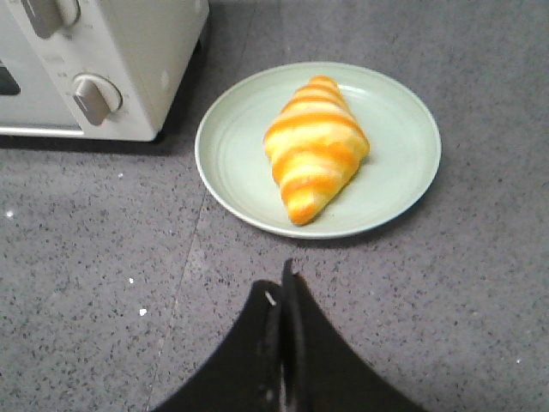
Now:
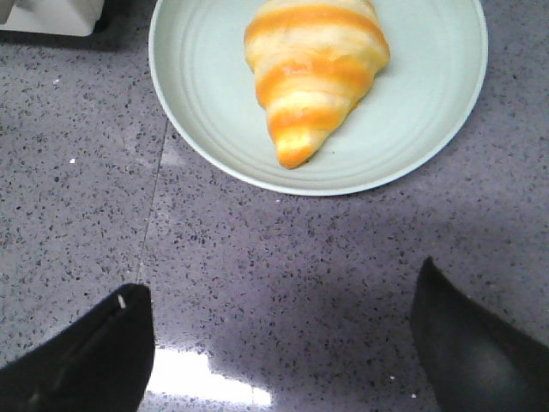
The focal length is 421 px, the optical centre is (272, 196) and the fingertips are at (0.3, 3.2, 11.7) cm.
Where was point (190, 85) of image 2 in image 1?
[222, 173]
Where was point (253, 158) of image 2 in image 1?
[270, 220]
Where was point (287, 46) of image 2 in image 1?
[294, 138]
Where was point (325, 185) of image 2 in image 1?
[327, 231]
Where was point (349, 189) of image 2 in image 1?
[347, 231]
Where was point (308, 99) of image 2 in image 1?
[311, 170]
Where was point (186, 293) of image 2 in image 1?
[213, 324]
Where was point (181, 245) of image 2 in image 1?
[210, 287]
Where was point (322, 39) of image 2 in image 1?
[319, 131]
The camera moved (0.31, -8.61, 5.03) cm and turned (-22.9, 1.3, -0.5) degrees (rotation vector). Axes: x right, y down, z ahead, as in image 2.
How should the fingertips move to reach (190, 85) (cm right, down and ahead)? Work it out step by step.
In image 1: (222, 173)
Lens distortion: small
Without the rotation = (222, 173) rotated by (22.9, -1.3, 0.5) degrees = (207, -11)
Disparity in y = -11 − 85 = -96 px
Pixels from centre = -11 − 196 = -207 px
Depth = (focal length × move down − pixels from centre × move ahead) ÷ disparity = (421 × (-8.61) − (-207) × 5.03) ÷ (-96) = (-3624.81 − (-1041.21)) ÷ (-96) = -2583.6 ÷ (-96) = 26.9 cm
Right of the camera = (x − centre x) × depth ÷ focal length = (190 − 272) × 26.9 ÷ 421 = -5.2 cm
Down from the camera = (y − centre y) × depth ÷ focal length = (85 − 196) × 26.9 ÷ 421 = -7.1 cm
Offset = (right, down, depth) − fingertips = (-5.2, -7.1, 26.9) − (0.3, 3.2, 11.7) = (-5.5, -10.3, 15.2) cm
If I closed now, would that point be between the fingertips? no
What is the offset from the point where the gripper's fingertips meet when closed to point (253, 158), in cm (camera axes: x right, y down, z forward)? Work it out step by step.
In image 1: (270, 220)
Lens distortion: small
Without the rotation = (270, 220) rotated by (22.9, -1.3, 0.5) degrees = (260, 46)
Disparity in y = 46 − 158 = -112 px
Pixels from centre = 46 − 196 = -150 px
Depth = (focal length × move down − pixels from centre × move ahead) ÷ disparity = (421 × (-8.61) − (-150) × 5.03) ÷ (-112) = (-3624.81 − (-754.5)) ÷ (-112) = -2870.31 ÷ (-112) = 25.6 cm
Right of the camera = (x − centre x) × depth ÷ focal length = (253 − 272) × 25.6 ÷ 421 = -1.2 cm
Down from the camera = (y − centre y) × depth ÷ focal length = (158 − 196) × 25.6 ÷ 421 = -2.3 cm
Offset = (right, down, depth) − fingertips = (-1.2, -2.3, 25.6) − (0.3, 3.2, 11.7) = (-1.5, -5.5, 13.9) cm
If I closed now, would that point be between the fingertips? no
